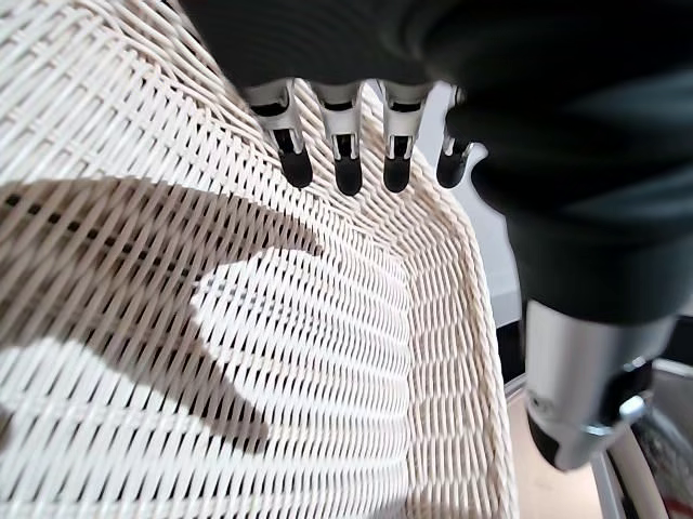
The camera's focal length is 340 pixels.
depth at the point at (x=225, y=462) = 14.2cm
farther of the point at (x=156, y=470) and the point at (x=531, y=343) = the point at (x=156, y=470)
the point at (x=190, y=52) depth value = 16.6cm
